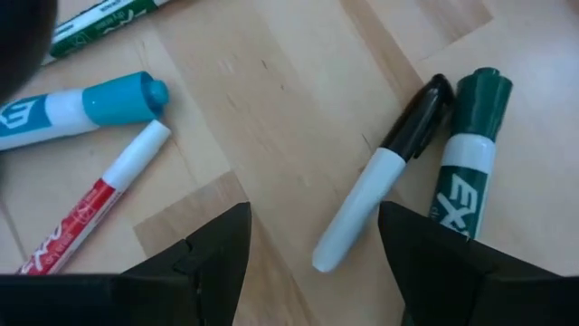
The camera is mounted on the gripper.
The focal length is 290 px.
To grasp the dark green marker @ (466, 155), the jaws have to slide right.
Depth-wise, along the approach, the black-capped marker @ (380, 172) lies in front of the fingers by 0.6 centimeters.
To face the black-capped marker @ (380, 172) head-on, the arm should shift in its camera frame up.
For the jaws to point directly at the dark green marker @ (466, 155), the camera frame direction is up.
